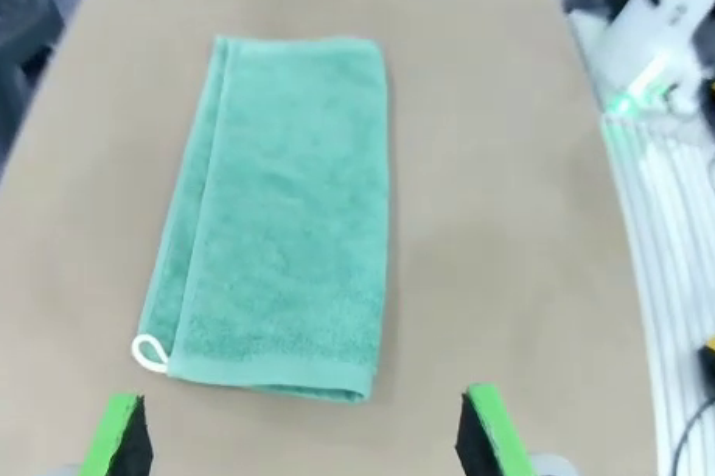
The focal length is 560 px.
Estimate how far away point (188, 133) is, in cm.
49.4
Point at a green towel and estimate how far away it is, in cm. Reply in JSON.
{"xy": [268, 285], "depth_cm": 42.8}
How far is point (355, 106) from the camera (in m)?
0.522
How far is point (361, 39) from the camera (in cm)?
55.4
